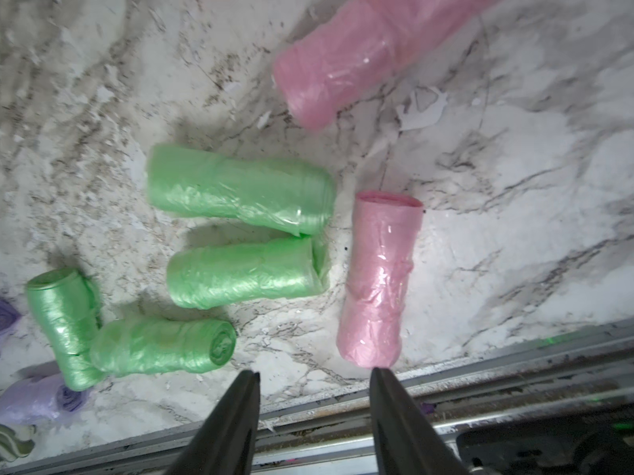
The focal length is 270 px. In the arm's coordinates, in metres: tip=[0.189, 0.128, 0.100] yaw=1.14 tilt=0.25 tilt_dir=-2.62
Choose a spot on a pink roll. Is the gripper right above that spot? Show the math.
Pink roll: pixel (379, 280)
Where the gripper would land: (338, 268)
Offset right in the image: about 0.025 m
Offset up in the image: about 0.011 m (measured parallel to the ground, though from here the point appears below the landing spot)
Image right, in the arm's axes = (cos(yaw), sin(yaw)) = (cos(1.14), sin(1.14)) = (0.418, 0.909)
Image up, in the arm's axes = (-sin(yaw), cos(yaw)) = (-0.909, 0.418)
Move = offset right * image right + offset up * image up = 0.025 * (0.418, 0.909) + 0.011 * (-0.909, 0.418) = (0.000, 0.027) m
Target = tip + move = (0.189, 0.128) + (0.000, 0.027) = (0.189, 0.155) m
Length of the move = sqrt(0.000^2 + 0.027^2) = 0.027 m
Lined up (within 0.02 m)? 0.027 >= 0.02, so no
